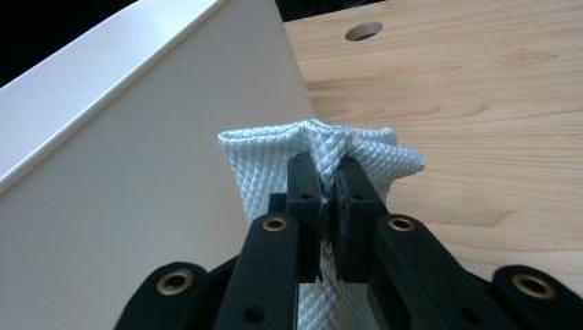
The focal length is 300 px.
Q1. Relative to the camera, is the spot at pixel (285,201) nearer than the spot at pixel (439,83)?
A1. Yes

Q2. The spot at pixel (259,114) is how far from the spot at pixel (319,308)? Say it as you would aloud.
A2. Sixteen centimetres

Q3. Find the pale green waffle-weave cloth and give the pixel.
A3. (323,147)

